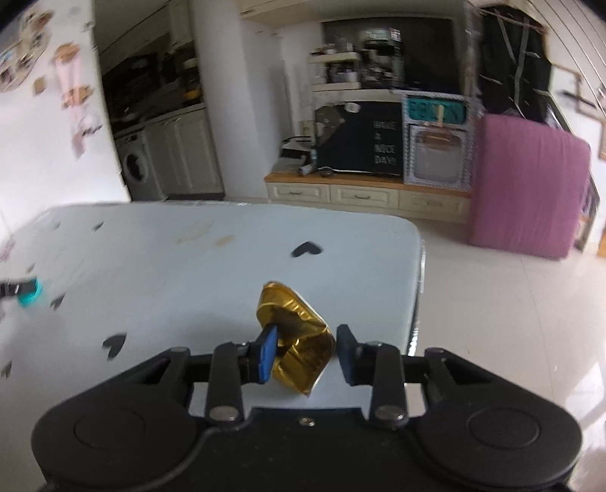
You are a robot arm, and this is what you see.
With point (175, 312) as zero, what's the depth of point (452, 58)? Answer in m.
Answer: 1.13 metres.
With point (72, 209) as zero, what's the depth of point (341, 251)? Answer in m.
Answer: -0.30 metres.
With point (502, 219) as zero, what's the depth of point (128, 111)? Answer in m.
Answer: 1.31 metres.
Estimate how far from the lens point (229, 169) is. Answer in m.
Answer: 2.09 metres.
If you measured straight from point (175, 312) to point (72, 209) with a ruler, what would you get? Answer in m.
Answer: 0.67 metres.
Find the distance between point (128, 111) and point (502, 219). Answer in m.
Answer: 3.90 metres.
